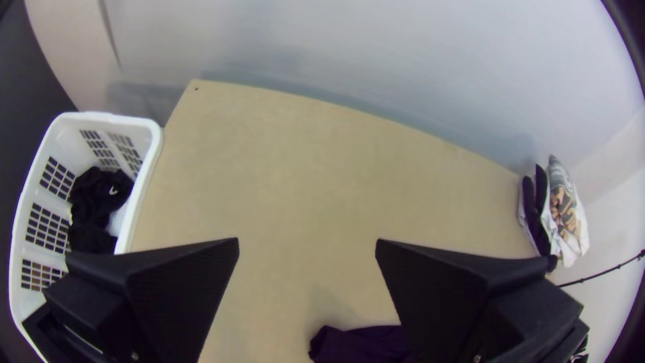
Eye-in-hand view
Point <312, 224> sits 34 centimeters from the camera.
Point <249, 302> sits 28 centimeters from the camera.
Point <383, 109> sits 58 centimeters from the camera.
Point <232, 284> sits 28 centimeters from the camera.
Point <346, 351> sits 26 centimeters from the camera.
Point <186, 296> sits 6 centimeters from the camera.
